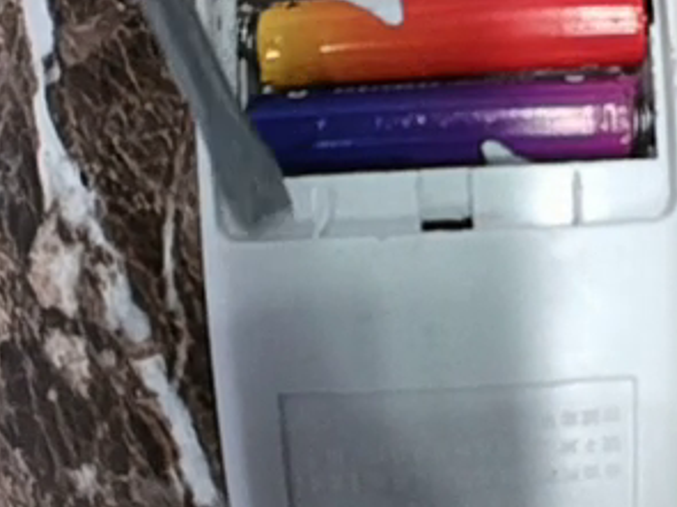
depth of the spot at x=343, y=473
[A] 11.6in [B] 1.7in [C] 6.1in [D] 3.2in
D
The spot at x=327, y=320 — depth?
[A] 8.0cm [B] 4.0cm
A
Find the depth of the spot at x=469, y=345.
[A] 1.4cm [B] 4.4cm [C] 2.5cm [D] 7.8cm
D
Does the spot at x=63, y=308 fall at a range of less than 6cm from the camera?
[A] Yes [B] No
B
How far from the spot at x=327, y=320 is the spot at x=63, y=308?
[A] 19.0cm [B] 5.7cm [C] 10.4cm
B
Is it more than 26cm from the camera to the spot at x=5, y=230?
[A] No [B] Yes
A
